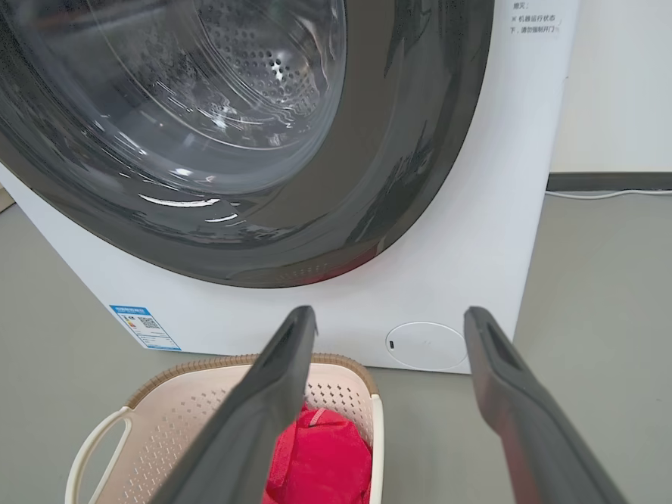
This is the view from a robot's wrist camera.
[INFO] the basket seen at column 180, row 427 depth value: 0.496 m
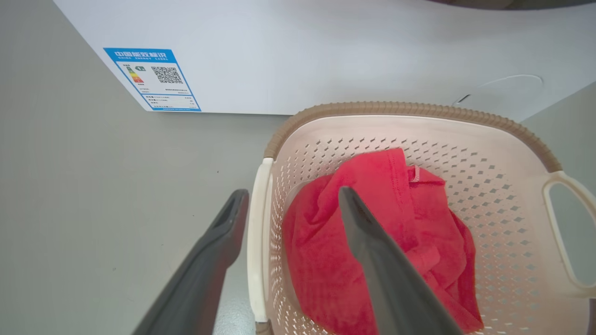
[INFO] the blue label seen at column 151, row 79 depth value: 0.310 m
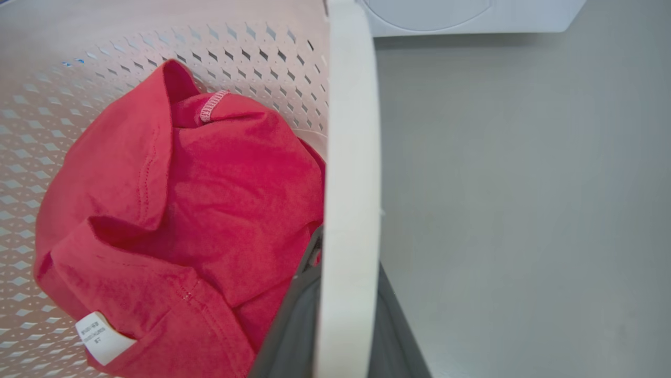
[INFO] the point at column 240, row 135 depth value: 0.157 m
